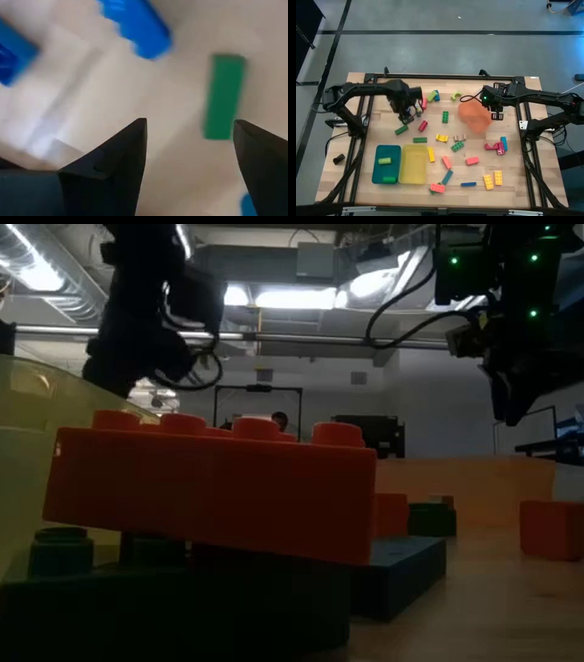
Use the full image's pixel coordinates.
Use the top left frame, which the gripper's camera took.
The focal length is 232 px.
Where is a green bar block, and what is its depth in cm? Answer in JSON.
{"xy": [224, 96], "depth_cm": 18.5}
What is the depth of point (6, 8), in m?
0.170
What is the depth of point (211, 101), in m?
0.187
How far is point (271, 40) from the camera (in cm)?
17.9
